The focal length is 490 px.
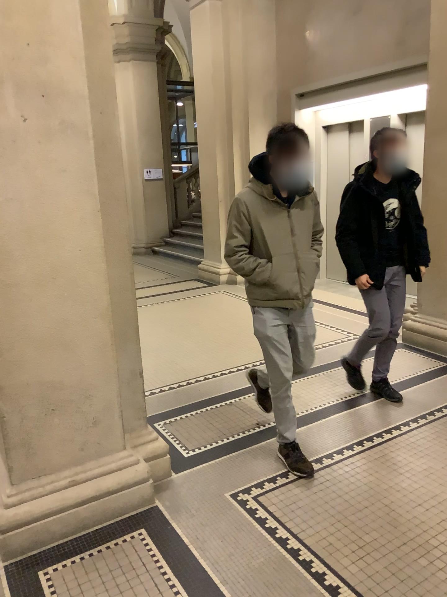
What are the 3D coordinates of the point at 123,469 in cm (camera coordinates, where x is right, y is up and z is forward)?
(-49, -87, 244)

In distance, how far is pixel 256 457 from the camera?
9.39ft

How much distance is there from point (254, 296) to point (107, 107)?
1.16 m

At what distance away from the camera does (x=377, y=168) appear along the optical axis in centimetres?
320

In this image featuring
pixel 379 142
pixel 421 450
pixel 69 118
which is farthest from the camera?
pixel 379 142

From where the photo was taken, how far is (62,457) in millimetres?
2326

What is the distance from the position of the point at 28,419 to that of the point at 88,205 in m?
0.99

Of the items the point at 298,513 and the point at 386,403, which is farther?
the point at 386,403

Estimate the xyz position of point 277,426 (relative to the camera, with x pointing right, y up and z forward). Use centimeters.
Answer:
(31, -77, 282)

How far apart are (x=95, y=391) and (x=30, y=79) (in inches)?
54.7

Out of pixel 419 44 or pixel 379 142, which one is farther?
pixel 419 44

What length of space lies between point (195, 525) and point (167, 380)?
68.6 inches

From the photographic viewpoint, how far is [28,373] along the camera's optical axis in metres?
2.17

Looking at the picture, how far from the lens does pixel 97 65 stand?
83.2 inches

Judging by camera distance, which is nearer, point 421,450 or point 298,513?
point 298,513

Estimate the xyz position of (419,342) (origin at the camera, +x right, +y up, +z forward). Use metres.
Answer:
(1.79, -0.46, 4.50)

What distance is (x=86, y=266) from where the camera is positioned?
2.24m

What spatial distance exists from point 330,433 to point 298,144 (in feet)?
5.71

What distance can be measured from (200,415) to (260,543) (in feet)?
4.23

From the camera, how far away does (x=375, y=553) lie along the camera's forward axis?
6.88 ft

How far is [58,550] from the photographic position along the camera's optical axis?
7.24 ft

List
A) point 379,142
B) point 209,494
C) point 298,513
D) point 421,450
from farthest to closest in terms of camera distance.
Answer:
point 379,142 → point 421,450 → point 209,494 → point 298,513

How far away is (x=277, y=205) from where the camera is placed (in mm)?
2545
